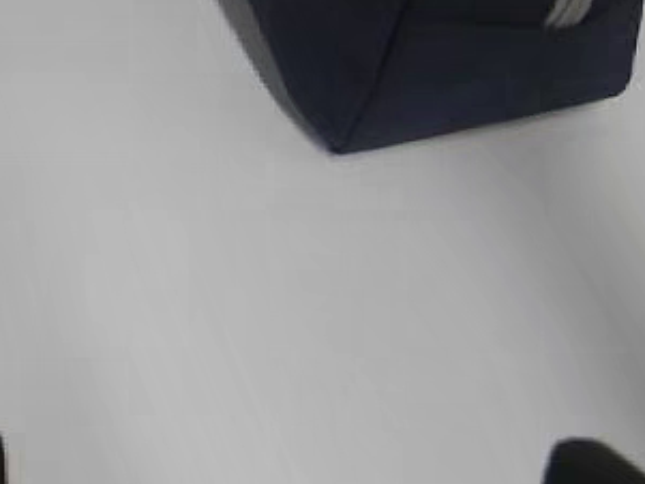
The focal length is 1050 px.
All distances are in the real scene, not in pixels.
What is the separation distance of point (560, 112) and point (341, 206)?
117 millimetres

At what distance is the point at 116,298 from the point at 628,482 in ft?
1.04

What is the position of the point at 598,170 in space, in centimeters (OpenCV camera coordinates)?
(12.2, -3.2, 47.7)

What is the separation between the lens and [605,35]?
1.397 feet

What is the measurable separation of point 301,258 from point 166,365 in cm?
7.2

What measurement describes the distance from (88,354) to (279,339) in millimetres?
74

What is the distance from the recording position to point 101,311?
40.3 cm

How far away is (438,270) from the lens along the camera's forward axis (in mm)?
439

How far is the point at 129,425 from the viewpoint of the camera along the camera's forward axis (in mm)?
385

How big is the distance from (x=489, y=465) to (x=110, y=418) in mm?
145

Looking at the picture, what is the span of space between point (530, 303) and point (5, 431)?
215mm

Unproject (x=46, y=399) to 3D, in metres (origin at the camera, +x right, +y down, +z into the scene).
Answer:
(-0.102, 0.058, 0.384)

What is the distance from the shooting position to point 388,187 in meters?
0.45

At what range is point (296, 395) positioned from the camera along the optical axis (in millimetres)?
403

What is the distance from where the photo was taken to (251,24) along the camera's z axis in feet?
1.57

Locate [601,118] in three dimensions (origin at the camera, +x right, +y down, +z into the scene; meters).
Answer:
(0.126, -0.056, 0.490)

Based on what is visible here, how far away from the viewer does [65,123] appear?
437 millimetres

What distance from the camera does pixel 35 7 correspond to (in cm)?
46.0
